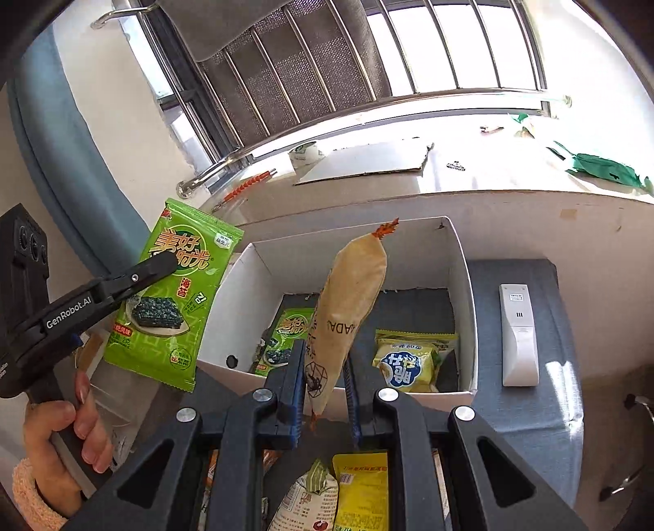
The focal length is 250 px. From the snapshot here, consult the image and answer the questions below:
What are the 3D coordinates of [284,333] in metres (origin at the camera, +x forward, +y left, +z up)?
(0.364, 0.055, -0.075)

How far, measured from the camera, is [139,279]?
0.477ft

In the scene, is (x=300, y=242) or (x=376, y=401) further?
(x=300, y=242)

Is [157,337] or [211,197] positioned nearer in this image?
[157,337]

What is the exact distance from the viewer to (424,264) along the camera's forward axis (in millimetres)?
307

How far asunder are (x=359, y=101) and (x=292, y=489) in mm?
836

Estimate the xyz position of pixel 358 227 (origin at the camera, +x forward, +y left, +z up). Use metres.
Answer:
(0.303, -0.045, 0.067)

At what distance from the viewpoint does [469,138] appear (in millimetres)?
415

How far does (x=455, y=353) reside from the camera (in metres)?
0.246

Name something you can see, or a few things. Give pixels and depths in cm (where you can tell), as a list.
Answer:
- green seaweed packet (172, 294): 17.3 cm
- white remote (518, 335): 21.4 cm
- white box (462, 262): 20.7 cm
- yellow packet (409, 364)
- yellow bag (362, 490): 15.7 cm
- tan snack packet (352, 294): 8.4 cm

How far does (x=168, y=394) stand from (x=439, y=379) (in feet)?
3.587

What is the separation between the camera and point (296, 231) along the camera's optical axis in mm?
427

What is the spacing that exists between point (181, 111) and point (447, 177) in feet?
3.033

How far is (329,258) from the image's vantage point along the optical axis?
1.151 ft

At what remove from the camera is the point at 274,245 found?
1.196ft

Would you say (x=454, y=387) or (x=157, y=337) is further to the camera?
(x=454, y=387)

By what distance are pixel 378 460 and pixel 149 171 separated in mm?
865

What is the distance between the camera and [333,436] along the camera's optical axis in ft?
0.805
